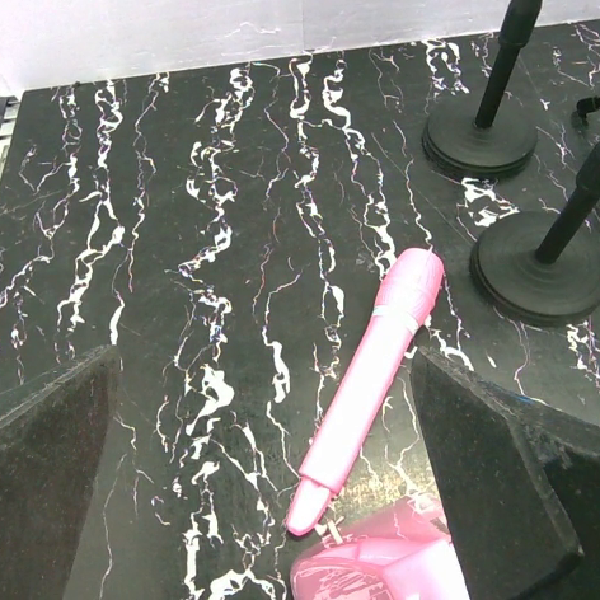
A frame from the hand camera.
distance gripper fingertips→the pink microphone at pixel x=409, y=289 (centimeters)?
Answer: 26.1
